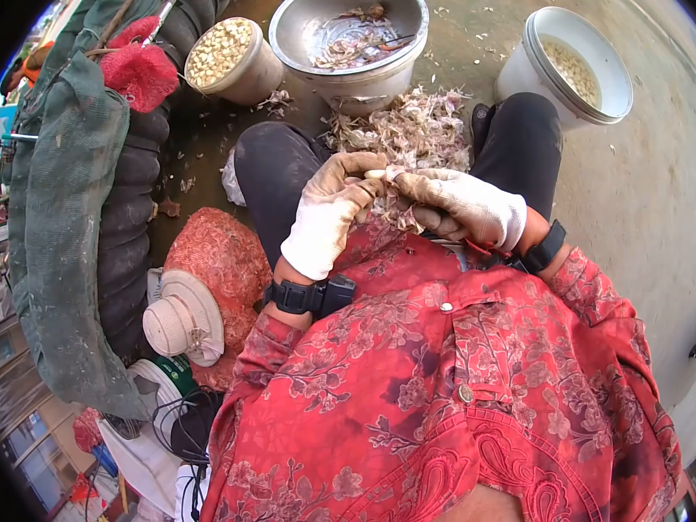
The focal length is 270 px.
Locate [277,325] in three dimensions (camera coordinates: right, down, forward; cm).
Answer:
(-8.3, 7.4, 29.7)

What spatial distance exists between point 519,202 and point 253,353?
1.115 feet

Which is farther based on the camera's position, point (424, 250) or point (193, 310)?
point (193, 310)

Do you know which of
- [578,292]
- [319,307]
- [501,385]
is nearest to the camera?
[501,385]

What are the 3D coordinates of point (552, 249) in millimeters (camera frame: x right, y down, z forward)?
(207, -13, 216)

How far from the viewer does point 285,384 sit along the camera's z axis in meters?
0.208

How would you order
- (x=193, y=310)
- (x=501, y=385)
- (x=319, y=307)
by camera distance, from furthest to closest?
1. (x=193, y=310)
2. (x=319, y=307)
3. (x=501, y=385)

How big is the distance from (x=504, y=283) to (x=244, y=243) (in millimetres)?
700

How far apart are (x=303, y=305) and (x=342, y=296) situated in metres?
0.046

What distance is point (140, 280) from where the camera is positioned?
763mm

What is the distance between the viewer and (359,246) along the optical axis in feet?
1.268

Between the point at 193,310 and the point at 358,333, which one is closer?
the point at 358,333

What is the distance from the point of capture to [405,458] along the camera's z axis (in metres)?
0.130

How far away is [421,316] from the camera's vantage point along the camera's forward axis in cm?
21.1

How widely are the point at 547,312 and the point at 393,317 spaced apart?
0.141 metres

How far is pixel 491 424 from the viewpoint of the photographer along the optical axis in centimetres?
12.4

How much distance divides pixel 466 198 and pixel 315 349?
200mm

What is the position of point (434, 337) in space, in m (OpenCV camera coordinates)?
(0.068, 0.061, 0.198)

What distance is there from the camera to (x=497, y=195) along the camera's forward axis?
9.01 inches

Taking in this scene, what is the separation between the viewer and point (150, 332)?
565mm

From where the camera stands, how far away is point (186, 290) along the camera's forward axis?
65.3 cm

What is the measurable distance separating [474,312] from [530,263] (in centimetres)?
11.3

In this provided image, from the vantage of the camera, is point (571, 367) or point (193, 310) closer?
point (571, 367)
